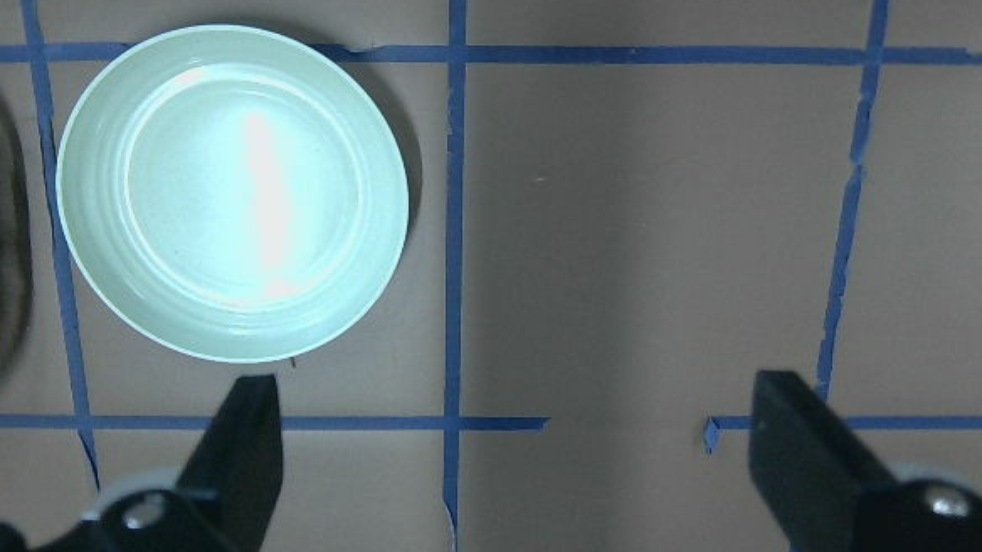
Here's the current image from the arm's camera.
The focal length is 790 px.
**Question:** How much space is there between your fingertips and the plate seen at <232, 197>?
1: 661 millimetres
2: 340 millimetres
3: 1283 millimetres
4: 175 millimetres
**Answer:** 2

